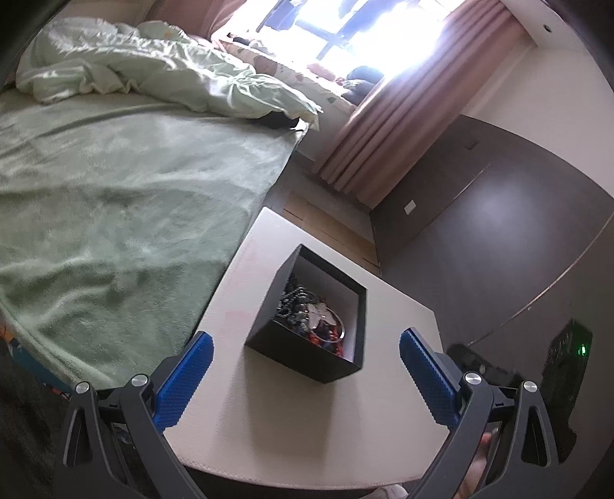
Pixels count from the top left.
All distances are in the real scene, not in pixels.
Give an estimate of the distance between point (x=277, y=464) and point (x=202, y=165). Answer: 427 mm
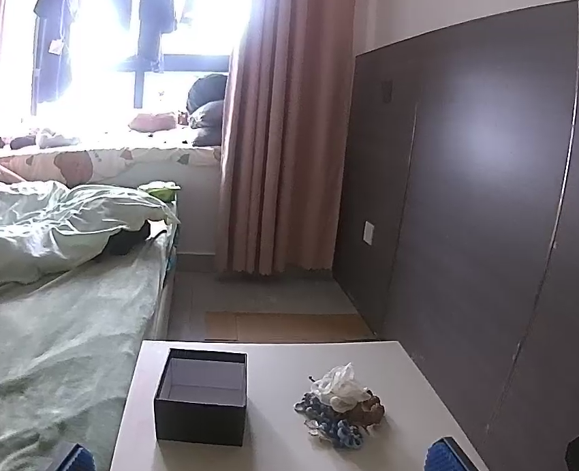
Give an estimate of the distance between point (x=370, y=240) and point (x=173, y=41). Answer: 1981 mm
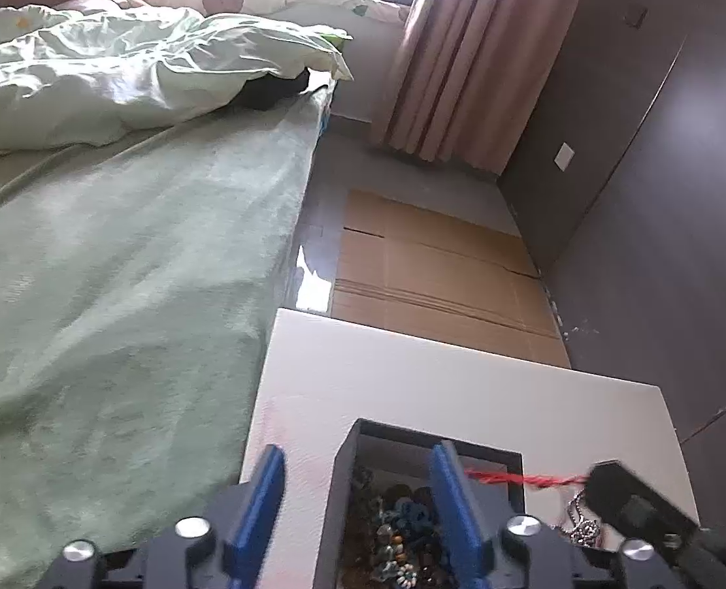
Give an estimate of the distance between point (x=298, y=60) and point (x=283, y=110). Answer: 102 mm
